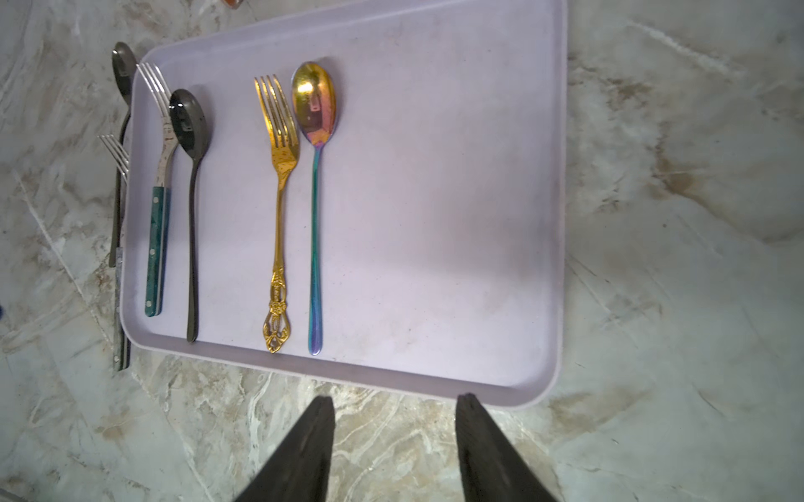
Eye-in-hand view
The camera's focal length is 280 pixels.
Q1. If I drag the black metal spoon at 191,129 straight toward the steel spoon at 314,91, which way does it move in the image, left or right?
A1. right

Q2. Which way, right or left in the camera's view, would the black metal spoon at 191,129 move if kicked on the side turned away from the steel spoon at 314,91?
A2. right

